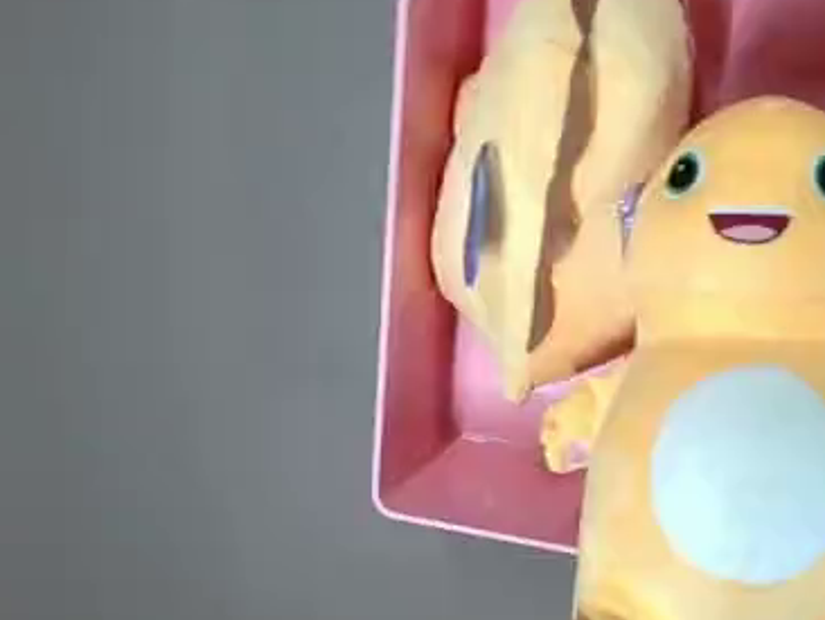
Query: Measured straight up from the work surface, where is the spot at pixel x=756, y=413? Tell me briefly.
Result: It's 0.184 meters up.
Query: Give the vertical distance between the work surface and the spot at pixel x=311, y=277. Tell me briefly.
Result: Its height is 0.000 meters.
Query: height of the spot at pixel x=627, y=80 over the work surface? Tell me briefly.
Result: It's 0.122 meters up.
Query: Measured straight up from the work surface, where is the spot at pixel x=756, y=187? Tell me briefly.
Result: Its height is 0.145 meters.
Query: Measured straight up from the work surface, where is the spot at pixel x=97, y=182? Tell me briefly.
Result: It's 0.000 meters up.
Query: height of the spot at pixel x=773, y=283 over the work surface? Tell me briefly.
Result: It's 0.156 meters up.
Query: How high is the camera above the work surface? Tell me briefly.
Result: The camera is at 0.505 meters.
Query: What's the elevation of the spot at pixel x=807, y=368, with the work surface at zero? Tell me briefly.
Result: It's 0.165 meters up.
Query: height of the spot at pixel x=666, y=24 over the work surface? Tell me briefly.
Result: It's 0.096 meters up.
